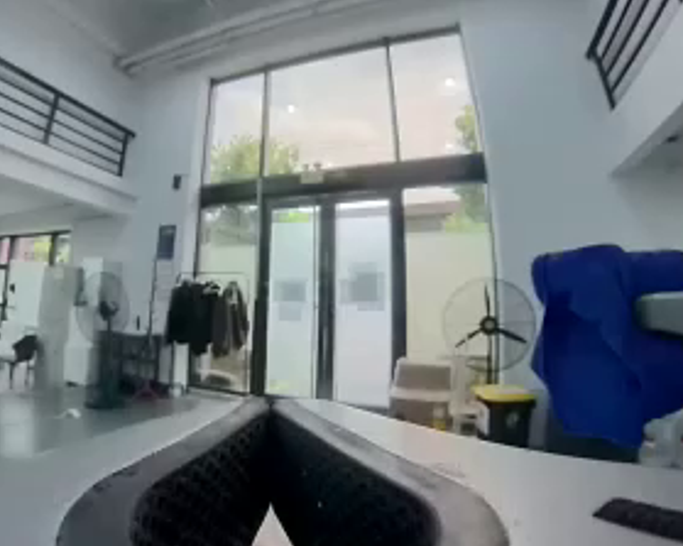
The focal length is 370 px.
| shallower of the spot at (556, 155) and the spot at (99, 89) | the spot at (556, 155) |
| the spot at (128, 153) depth estimate | 4.6 meters |
| sensor-to-spot at (427, 201) distance | 4.0 meters |
